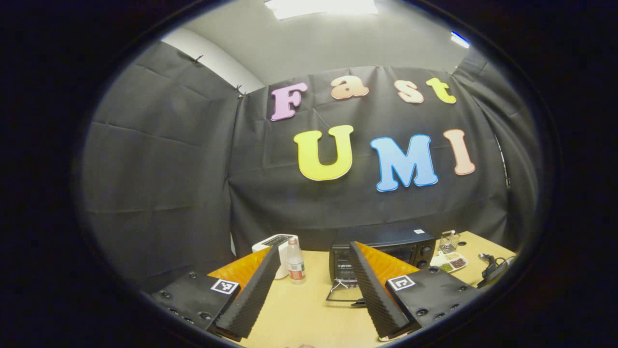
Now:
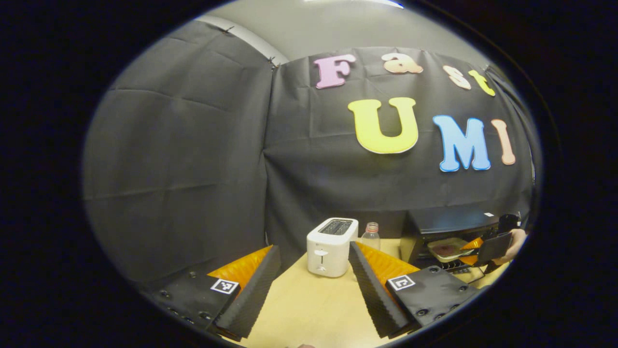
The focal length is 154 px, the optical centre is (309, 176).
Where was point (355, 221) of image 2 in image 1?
[295, 237]
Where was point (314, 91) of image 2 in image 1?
[269, 123]
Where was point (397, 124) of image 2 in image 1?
[334, 153]
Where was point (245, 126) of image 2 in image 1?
[212, 158]
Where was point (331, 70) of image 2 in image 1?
[284, 101]
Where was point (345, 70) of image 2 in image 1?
[296, 101]
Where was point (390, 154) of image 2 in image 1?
[326, 180]
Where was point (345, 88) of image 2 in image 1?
[295, 119]
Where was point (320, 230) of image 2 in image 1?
[265, 243]
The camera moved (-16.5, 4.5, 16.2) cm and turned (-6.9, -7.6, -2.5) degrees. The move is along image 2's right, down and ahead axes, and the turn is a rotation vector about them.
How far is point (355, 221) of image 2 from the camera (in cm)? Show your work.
Match in image 1: (295, 237)
Lens distortion: too large to triangulate
Depth by eye ≈ 55.4 cm
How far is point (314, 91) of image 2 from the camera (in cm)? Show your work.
Match in image 1: (269, 123)
Lens distortion: too large to triangulate
Depth by eye ≈ 84.9 cm
